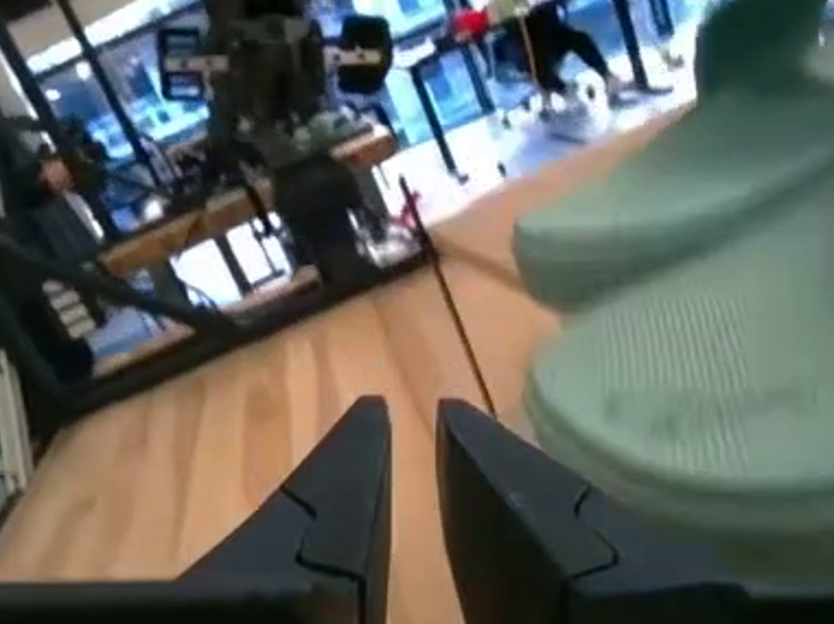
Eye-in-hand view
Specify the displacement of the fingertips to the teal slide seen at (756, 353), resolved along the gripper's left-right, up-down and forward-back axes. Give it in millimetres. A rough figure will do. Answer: 60 millimeters to the right / 4 millimeters up / 20 millimeters forward
